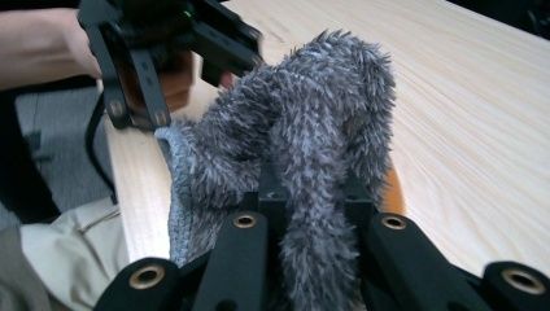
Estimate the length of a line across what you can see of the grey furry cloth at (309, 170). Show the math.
True span: about 7.3 cm
Endpoints: (169, 167), (387, 172)
Span in the image = sqrt((387 - 169)^2 + (172 - 167)^2) = 218 px
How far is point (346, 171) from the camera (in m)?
0.09
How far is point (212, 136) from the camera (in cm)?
9.6
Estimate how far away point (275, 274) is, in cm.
7.4
